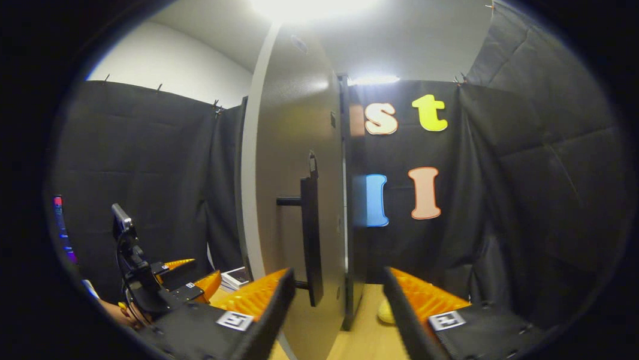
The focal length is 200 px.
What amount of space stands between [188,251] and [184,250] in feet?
0.133

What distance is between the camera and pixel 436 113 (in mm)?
900

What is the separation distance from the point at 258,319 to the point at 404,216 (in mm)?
982

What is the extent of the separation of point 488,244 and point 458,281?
0.297 meters

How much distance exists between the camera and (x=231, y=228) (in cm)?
121.7

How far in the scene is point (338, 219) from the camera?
1.379 ft

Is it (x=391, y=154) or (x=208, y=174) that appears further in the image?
(x=208, y=174)

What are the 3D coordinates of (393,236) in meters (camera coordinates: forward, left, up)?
(0.915, -0.388, -0.337)

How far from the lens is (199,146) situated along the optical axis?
143.8 centimetres

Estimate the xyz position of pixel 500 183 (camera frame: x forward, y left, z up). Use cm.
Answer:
(53.6, -75.9, -0.2)

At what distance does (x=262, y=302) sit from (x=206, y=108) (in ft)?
6.476

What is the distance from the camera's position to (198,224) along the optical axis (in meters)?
1.283

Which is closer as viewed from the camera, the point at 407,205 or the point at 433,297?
the point at 433,297

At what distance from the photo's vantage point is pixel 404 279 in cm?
10.5

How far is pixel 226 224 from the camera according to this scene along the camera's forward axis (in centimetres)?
123.3

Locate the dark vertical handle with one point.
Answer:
(311,233)

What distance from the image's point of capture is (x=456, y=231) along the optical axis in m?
0.789

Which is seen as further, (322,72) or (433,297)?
(322,72)
